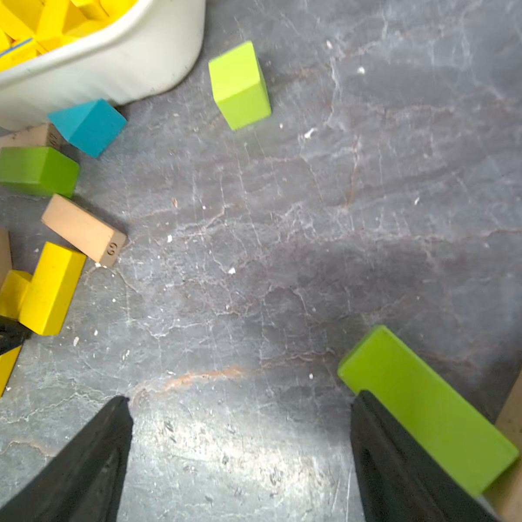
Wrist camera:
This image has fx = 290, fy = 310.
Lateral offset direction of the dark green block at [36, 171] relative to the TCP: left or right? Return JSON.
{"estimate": "left"}
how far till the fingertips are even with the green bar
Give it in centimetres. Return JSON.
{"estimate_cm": 1.3}
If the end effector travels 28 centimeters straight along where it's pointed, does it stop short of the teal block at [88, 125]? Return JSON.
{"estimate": false}
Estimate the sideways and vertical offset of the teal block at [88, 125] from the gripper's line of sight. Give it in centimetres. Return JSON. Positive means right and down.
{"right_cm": -11.6, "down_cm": -6.9}
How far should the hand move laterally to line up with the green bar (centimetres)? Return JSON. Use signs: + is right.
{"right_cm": 7.4}
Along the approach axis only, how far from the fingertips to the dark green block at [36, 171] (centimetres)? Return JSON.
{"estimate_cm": 16.4}
